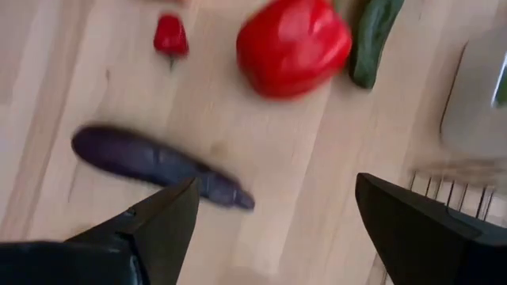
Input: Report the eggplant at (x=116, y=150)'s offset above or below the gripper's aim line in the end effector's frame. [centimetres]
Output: 2.2 centimetres down.
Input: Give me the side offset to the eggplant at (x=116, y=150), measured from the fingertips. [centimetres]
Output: 11.9 centimetres to the left.
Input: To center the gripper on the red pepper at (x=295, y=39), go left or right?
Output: Right.
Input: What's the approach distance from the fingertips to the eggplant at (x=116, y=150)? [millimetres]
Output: Approximately 93 millimetres.
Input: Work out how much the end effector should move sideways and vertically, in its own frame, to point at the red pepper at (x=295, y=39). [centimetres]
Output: 1.8 centimetres to the right, 6.0 centimetres up.
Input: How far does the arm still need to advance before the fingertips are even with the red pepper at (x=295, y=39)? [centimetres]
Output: Approximately 9.8 centimetres.
